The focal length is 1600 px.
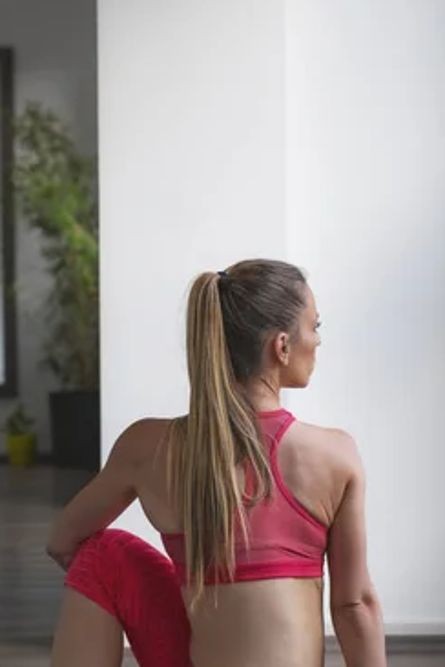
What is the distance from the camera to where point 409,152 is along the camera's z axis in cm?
386

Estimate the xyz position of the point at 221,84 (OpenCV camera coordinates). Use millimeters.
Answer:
(-2, -588, 3760)

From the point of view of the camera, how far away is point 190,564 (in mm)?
2338

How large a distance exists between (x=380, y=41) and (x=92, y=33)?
14.7 feet

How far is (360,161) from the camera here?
386 cm

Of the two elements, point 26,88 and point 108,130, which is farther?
point 26,88

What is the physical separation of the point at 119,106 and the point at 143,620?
5.43ft

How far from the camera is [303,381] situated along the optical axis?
241 centimetres

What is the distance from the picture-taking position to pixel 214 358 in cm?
233

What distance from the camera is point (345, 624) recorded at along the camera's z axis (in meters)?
2.45

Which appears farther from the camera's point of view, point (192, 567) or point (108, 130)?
point (108, 130)

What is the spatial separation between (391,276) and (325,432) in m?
1.50

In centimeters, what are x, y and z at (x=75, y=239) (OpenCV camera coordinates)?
(-67, -43, 729)

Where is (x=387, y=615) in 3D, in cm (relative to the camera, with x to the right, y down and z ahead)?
(40, 68, 390)

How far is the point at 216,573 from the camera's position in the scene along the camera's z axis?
2.36m

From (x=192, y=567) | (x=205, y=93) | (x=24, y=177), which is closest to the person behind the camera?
(x=192, y=567)

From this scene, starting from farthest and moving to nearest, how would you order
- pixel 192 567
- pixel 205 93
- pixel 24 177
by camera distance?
pixel 24 177 → pixel 205 93 → pixel 192 567

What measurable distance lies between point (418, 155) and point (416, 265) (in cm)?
26

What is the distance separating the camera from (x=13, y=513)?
622 centimetres

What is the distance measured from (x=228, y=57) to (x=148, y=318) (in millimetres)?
645

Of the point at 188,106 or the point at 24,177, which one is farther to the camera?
the point at 24,177

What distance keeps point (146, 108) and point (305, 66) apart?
403mm

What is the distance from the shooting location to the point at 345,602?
2430mm
